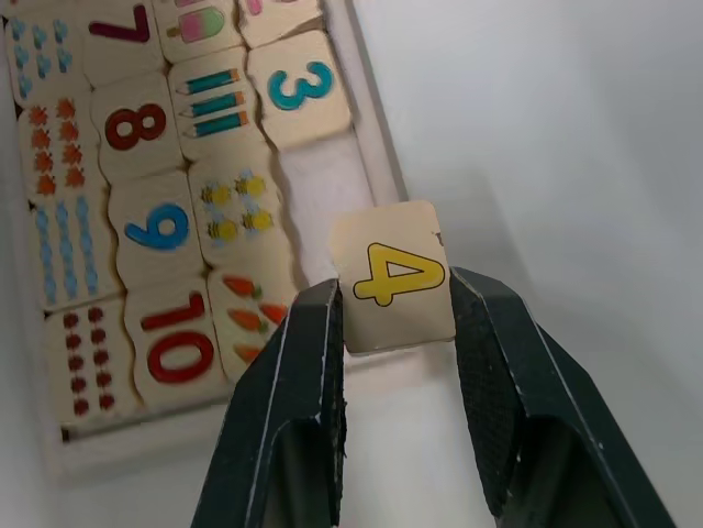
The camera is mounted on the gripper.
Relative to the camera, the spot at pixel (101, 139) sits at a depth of 14.4 cm.
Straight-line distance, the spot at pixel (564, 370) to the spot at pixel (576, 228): 7.7 cm.
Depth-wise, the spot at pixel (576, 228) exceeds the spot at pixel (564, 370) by 6.3 cm.
